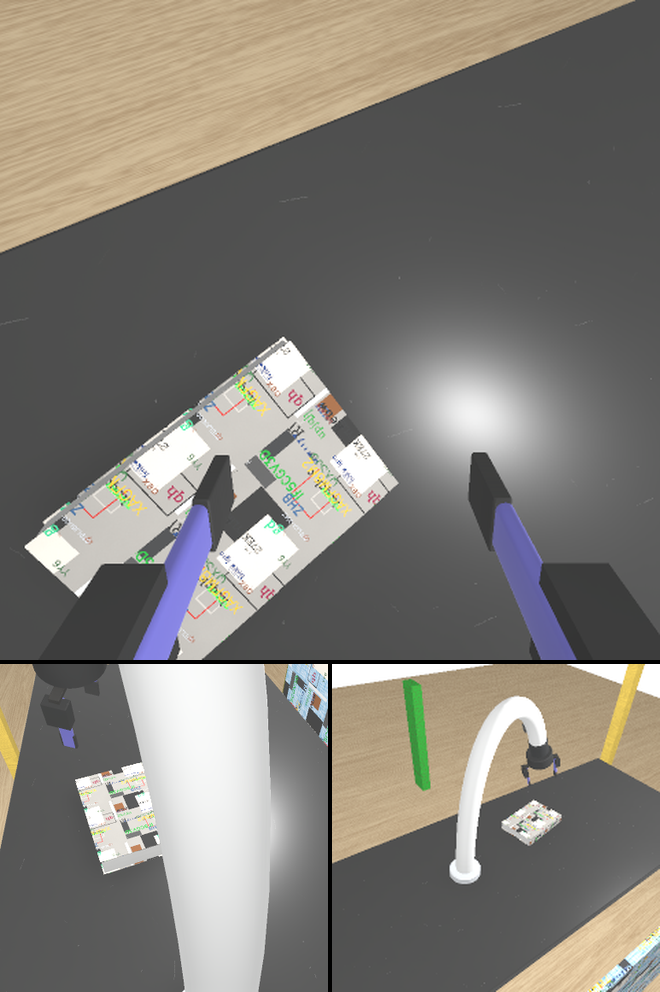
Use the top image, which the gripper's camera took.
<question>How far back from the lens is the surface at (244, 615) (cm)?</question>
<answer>27</answer>
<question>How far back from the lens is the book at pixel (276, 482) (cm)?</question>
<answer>26</answer>
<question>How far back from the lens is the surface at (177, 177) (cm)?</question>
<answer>113</answer>
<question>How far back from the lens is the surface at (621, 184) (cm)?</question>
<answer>35</answer>
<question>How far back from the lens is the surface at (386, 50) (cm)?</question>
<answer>125</answer>
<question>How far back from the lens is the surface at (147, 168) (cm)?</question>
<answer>111</answer>
